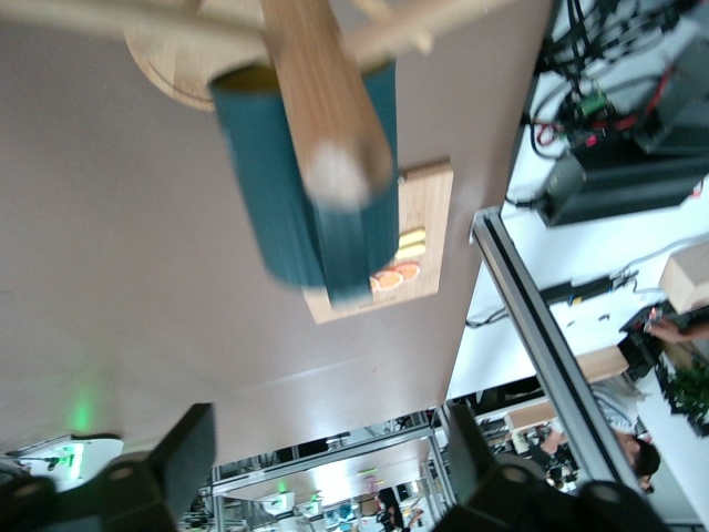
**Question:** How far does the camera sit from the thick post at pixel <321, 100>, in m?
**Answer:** 0.109 m

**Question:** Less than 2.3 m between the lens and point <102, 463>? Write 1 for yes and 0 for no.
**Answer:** 1

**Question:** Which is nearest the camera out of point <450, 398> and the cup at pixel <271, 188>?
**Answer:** the cup at pixel <271, 188>

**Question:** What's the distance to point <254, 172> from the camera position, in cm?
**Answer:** 13.6 cm

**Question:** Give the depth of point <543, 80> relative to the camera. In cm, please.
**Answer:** 48.1 cm

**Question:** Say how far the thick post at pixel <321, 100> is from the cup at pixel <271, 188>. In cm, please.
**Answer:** 3.7 cm

